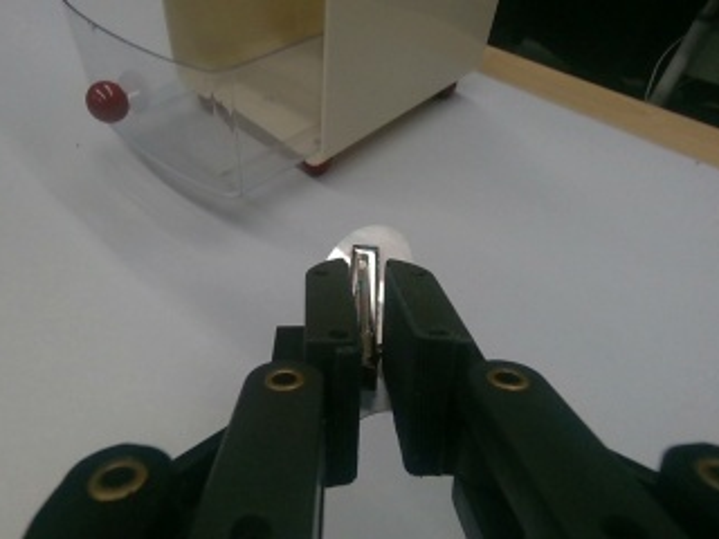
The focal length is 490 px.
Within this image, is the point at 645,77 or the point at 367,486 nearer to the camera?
the point at 367,486

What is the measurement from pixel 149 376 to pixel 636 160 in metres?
0.300

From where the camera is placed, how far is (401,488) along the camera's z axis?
0.521 ft

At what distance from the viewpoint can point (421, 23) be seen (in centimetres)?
24.8

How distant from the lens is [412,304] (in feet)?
0.274

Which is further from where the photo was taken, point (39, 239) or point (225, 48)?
point (225, 48)

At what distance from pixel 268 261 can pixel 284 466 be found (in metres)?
0.174

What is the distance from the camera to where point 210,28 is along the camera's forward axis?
28.6cm

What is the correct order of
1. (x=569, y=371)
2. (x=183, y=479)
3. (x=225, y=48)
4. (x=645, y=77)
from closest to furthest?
(x=183, y=479)
(x=569, y=371)
(x=225, y=48)
(x=645, y=77)

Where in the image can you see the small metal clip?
(365, 295)

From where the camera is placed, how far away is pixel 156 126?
0.202 metres

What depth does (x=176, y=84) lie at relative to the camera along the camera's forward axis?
177 millimetres

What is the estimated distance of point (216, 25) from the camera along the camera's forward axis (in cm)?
28.9

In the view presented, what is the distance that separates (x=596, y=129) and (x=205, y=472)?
343mm

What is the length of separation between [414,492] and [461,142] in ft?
0.704

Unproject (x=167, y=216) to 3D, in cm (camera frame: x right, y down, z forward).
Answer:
(-9.5, -2.6, 23.3)

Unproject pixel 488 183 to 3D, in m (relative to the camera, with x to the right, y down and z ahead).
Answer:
(0.071, -0.048, 0.279)

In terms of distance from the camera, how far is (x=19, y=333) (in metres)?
0.179
